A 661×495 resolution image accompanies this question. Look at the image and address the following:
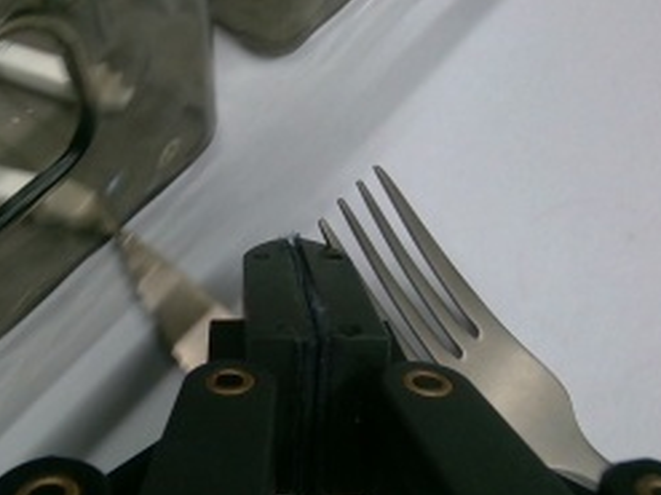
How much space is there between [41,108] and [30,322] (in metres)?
0.053

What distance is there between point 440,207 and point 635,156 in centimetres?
5.1

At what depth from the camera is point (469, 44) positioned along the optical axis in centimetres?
16.0

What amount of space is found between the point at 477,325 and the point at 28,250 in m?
0.090

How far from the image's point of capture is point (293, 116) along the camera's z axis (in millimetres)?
144

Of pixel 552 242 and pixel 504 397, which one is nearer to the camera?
pixel 504 397

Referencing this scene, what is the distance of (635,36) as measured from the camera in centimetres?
16.8

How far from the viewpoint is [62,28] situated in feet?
0.247

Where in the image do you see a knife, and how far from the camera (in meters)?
(159, 292), 0.118 meters

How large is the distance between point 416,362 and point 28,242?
7.1 centimetres

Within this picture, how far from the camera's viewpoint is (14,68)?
0.136m

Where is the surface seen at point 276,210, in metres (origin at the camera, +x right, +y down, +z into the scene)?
(-0.012, -0.008, 0.132)

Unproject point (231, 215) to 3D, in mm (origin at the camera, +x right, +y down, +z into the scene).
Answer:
(-23, -7, 130)

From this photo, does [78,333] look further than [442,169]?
No

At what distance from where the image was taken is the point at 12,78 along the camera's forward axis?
5.31 inches

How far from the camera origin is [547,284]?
0.133 meters

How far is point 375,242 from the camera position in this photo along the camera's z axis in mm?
132

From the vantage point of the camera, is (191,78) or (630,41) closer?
(191,78)
